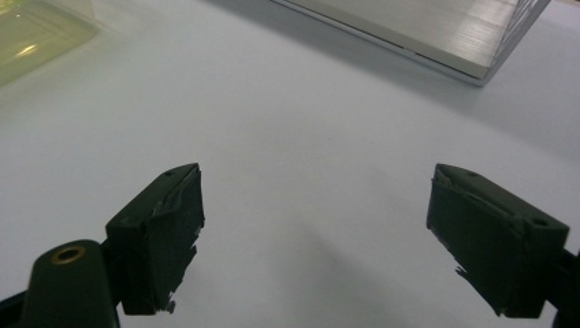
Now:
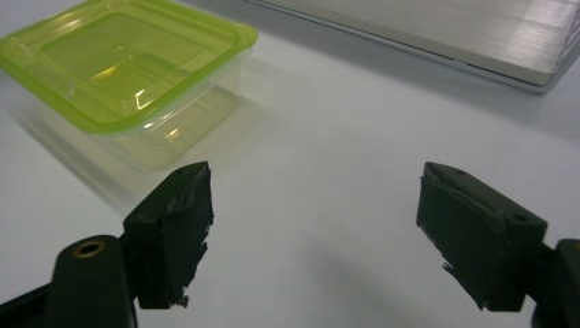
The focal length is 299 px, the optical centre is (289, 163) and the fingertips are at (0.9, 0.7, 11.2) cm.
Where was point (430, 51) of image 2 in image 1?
[381, 38]
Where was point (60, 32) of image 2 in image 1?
out of view
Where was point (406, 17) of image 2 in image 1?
[361, 2]
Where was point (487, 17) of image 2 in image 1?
[437, 9]
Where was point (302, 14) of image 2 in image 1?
out of view
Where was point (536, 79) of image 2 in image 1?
[476, 72]
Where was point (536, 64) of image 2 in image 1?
[476, 58]
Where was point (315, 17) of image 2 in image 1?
out of view
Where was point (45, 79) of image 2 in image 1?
out of view
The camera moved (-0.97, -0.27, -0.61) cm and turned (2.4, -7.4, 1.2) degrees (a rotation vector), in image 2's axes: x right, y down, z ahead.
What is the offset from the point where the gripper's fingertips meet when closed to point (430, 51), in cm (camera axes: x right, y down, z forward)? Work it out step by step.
Same point in image 1: (381, 38)
Lens distortion: small
Corrected for the turn = (381, 38) rotated by (-2.4, 7.4, -1.2) degrees = (421, 44)
Parallax in x = 421 - 430 = -9 px, too small to triangulate
Depth ~ 23.2 cm
Right of the camera = (x - centre x) * depth / focal length = (430 - 289) * 23.2 / 299 = 10.9 cm
Down from the camera = (y - centre y) * depth / focal length = (51 - 163) * 23.2 / 299 = -8.7 cm
From the fingertips = (right, down, depth) - fingertips = (10.9, -8.7, 23.2) - (0.9, 0.7, 11.2) = (10.0, -9.4, 12.0) cm
Between the fingers? no
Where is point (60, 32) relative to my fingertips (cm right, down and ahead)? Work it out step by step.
Same point in image 1: out of view, so can't triangulate
Depth ~ 21.0 cm
Right of the camera ~ -16.3 cm
Down from the camera ~ -9.4 cm
From the fingertips = (right, down, depth) - fingertips = (-16.3, -9.4, 21.0) - (0.9, 0.7, 11.2) = (-17.2, -10.1, 9.8) cm
Between the fingers? no
